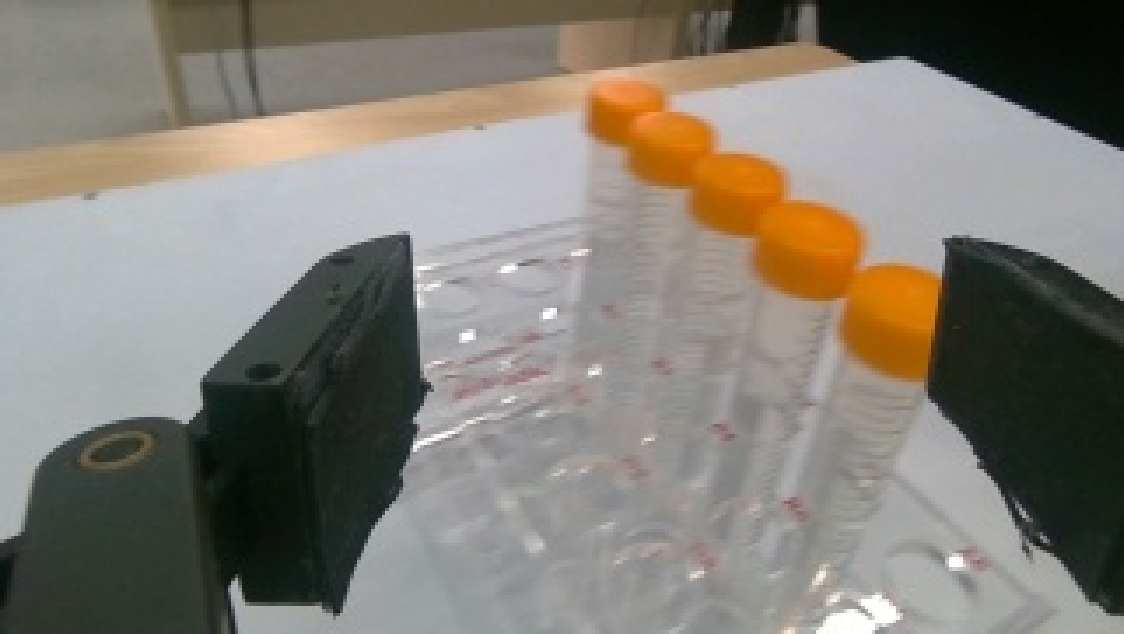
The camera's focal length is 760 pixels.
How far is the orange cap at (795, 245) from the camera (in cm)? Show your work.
Actual span ≈ 1.9 cm
Opposite edges: (756, 233), (853, 265)
Span in pixels = √((853 − 756)² + (265 − 233)²) = 102 px
Distance from the camera = focal length × actual span / span in pixels = 760 × 1.9 / 102 = 14.2 cm
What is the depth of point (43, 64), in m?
2.17
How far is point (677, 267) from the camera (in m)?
0.20
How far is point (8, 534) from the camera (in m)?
0.21
